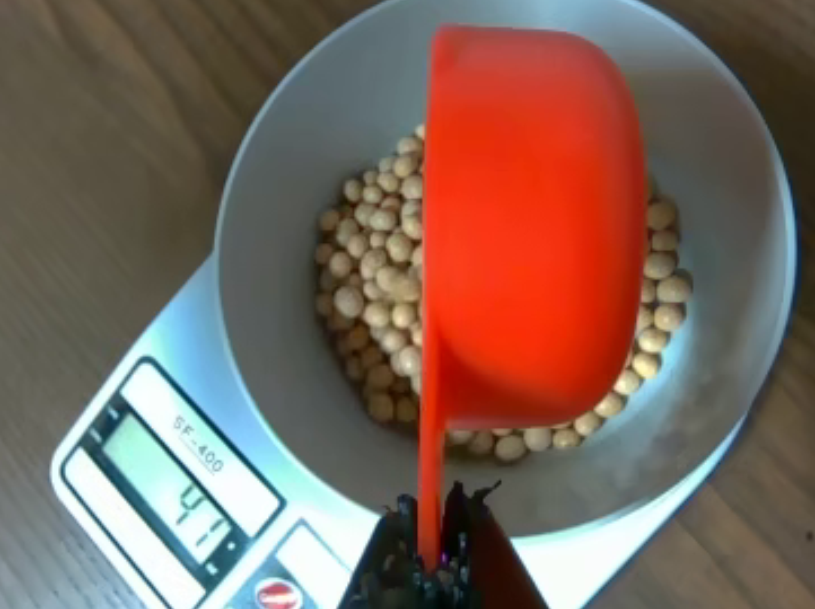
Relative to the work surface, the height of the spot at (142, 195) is 0.0 inches.
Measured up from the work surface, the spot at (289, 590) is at 0.8 inches.
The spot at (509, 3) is 3.2 inches above the work surface.
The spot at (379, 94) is 2.6 inches above the work surface.
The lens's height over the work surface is 9.1 inches.
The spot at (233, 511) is 0.8 inches above the work surface.
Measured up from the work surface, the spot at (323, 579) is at 0.8 inches.
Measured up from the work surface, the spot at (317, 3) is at 0.0 inches.
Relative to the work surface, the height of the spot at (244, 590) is 0.7 inches.
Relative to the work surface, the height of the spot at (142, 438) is 0.7 inches.
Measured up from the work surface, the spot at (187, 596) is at 0.6 inches.
